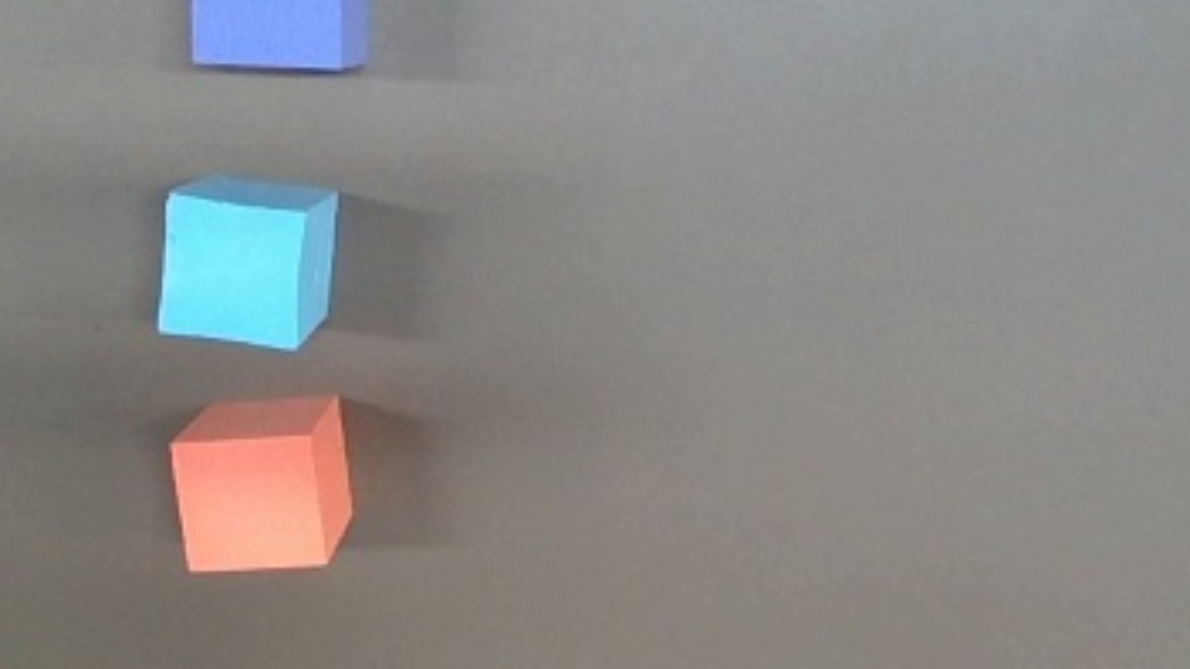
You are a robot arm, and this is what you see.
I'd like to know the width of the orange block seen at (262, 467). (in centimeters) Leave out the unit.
7.3
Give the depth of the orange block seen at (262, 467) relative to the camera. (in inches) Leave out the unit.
22.0
